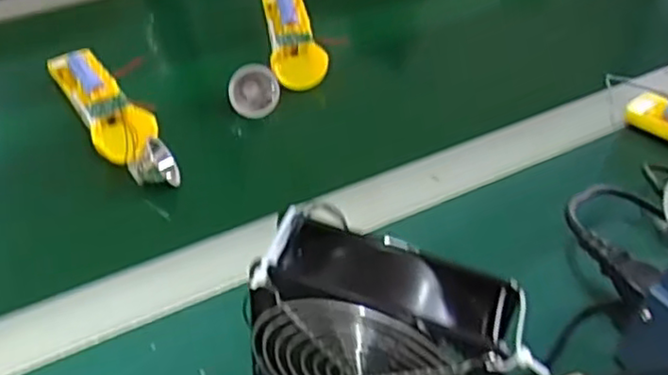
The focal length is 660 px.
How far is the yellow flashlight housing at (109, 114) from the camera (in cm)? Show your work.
Opposite edges: (48, 59), (141, 153)
Actual span ~ 12.0 cm
Span in pixels = sqrt((141 - 48)**2 + (153 - 59)**2) = 132 px
Depth = focal length * actual span / span in pixels = 660 * 12.0 / 132 = 60.0 cm
